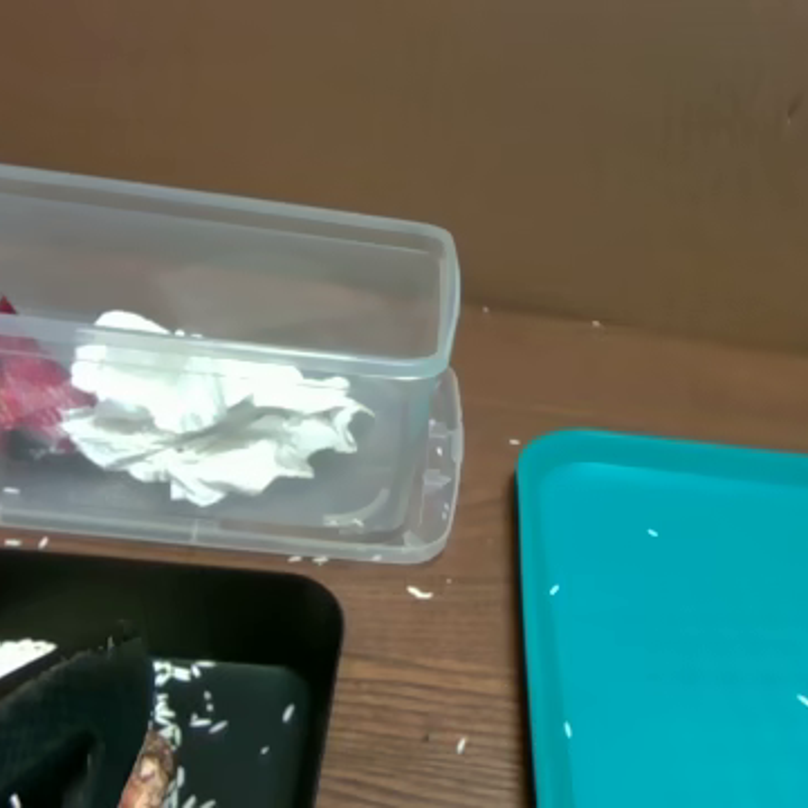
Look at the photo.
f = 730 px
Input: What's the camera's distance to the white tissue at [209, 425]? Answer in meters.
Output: 0.32m
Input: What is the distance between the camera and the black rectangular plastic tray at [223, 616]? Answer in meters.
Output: 0.27m
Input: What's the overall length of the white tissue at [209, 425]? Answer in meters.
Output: 0.13m
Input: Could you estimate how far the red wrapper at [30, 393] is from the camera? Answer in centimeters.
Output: 31cm
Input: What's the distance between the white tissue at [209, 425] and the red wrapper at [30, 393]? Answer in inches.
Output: 3in
